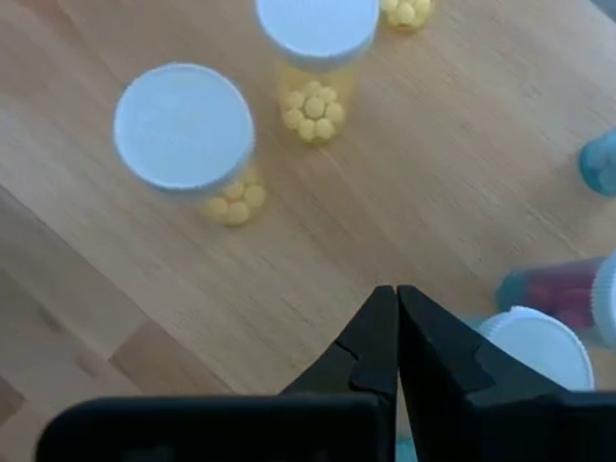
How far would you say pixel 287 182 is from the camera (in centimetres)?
15.1

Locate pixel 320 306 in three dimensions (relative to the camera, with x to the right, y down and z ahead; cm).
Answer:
(0.4, 2.5, 14.5)

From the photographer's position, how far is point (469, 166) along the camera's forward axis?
15.2 cm

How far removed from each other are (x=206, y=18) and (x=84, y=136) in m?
0.058

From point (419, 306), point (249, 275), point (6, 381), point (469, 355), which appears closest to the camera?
point (469, 355)

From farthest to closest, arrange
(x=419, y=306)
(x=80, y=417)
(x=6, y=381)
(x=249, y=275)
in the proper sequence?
(x=6, y=381) → (x=249, y=275) → (x=419, y=306) → (x=80, y=417)

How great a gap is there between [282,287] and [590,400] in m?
0.117

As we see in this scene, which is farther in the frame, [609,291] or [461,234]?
[461,234]

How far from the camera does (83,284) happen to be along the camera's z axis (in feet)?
0.954

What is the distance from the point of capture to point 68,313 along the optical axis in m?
0.288

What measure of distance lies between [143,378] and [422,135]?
0.747 ft

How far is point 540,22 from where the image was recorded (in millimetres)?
160

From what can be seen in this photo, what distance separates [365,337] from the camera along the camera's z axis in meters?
0.075

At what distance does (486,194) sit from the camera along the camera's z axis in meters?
0.151

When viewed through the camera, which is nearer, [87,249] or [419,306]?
[419,306]

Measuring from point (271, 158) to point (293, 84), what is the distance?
0.026 m

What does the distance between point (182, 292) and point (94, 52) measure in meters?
0.087

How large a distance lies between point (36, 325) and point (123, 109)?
0.817 ft

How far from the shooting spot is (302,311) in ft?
0.475

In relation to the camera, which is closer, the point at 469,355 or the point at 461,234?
the point at 469,355

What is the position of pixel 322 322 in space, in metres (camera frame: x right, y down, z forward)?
(0.005, 0.030, 0.144)

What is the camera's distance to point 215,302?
0.145 m

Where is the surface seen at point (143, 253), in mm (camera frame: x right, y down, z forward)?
(-52, 7, 147)
